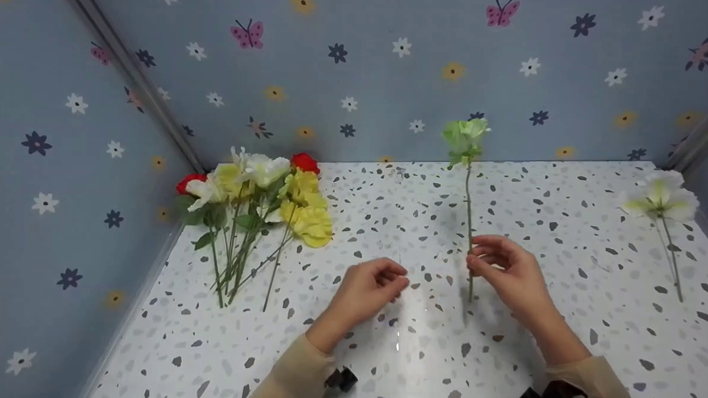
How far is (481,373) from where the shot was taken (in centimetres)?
48.3

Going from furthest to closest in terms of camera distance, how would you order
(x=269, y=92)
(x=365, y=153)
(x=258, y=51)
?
(x=365, y=153)
(x=269, y=92)
(x=258, y=51)

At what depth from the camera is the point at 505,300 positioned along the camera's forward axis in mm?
432

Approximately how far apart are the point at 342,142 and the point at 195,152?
0.399 meters

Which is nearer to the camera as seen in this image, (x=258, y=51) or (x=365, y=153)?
(x=258, y=51)

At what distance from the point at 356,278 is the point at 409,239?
23.0 centimetres

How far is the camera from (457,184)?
0.736m

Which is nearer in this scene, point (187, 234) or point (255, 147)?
point (187, 234)

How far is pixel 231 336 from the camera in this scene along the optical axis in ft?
1.867

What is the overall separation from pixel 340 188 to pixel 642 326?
0.625m

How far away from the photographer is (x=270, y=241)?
0.697 m

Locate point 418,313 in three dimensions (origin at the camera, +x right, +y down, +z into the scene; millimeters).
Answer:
(116, 205, 553)

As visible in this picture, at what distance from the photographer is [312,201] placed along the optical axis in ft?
2.281

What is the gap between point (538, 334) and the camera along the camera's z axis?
1.342ft

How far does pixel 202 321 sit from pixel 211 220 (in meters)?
0.235

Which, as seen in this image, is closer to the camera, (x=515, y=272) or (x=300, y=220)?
(x=515, y=272)

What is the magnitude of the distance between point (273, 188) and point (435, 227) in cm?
37.0

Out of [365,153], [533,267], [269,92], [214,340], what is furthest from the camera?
[365,153]

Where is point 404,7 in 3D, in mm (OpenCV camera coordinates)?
(88, -334, 544)

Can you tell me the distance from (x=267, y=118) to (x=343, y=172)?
0.225m

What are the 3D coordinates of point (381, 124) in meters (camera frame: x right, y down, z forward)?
(0.065, -0.176, 0.732)

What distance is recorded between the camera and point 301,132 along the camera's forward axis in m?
0.773

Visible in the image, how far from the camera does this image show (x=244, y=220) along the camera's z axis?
70.6 centimetres
